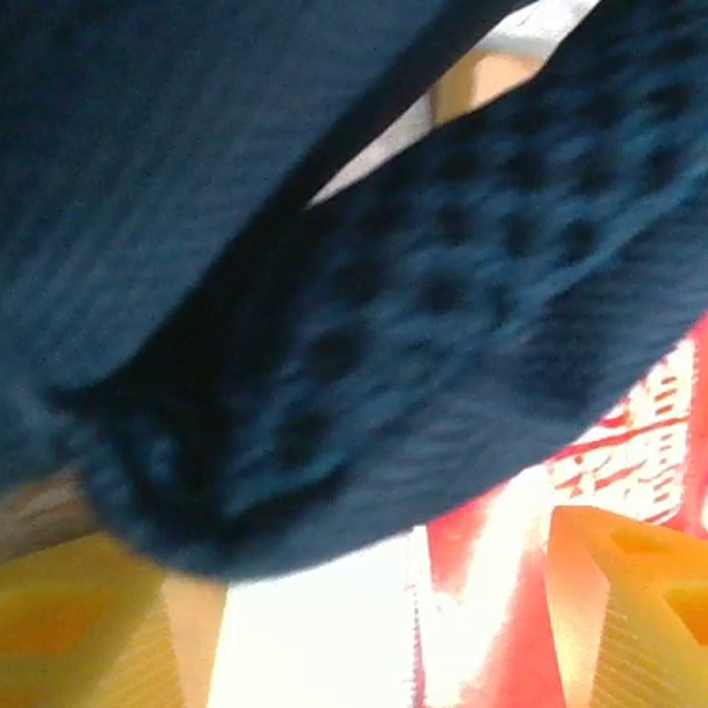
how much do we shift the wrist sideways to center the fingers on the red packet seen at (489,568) right 1.8 centimeters
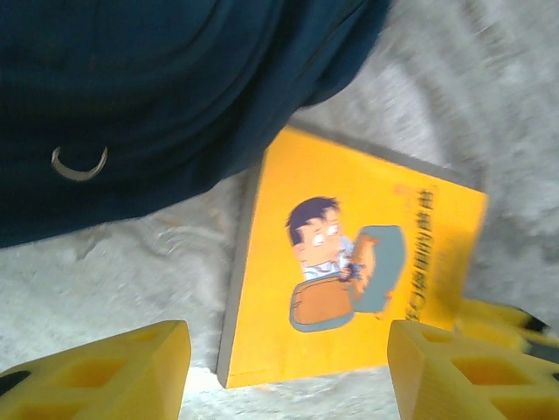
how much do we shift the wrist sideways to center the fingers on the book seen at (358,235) right 4.6 centimeters
